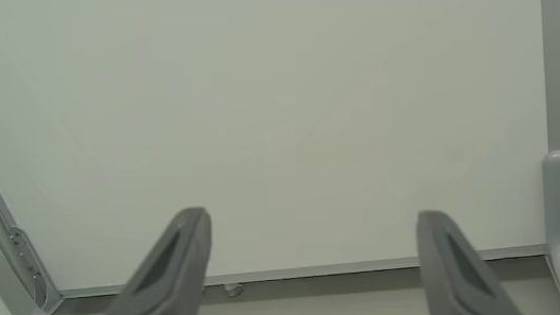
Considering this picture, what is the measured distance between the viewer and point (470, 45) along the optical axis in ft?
2.289

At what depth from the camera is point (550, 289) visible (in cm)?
79.5

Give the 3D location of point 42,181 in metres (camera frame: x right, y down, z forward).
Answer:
(-0.428, 0.045, 0.944)

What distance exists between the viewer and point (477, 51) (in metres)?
0.699

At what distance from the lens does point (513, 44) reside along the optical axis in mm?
686

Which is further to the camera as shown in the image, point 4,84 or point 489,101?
point 4,84

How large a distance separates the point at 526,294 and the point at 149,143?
653 mm

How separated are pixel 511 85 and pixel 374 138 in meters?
0.202

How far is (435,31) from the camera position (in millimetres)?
700

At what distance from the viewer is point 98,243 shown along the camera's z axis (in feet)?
3.215

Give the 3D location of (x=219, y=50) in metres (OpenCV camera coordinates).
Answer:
(-0.089, -0.156, 0.773)

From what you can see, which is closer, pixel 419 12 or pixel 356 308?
pixel 419 12

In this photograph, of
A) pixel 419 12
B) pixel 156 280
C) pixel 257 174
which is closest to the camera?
pixel 156 280

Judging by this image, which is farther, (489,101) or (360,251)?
(360,251)

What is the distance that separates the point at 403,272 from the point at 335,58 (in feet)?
1.401

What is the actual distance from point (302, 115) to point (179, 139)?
0.209m

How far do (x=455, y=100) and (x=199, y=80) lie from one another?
37.7cm

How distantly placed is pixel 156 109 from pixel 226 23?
18.5cm

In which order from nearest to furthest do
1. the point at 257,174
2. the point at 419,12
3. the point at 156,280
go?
the point at 156,280, the point at 419,12, the point at 257,174

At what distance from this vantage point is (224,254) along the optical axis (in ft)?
3.036

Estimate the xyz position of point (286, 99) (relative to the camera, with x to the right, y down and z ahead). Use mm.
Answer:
(11, -86, 783)

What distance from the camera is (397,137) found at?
0.770 meters

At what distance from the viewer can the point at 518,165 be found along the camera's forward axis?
2.457 ft
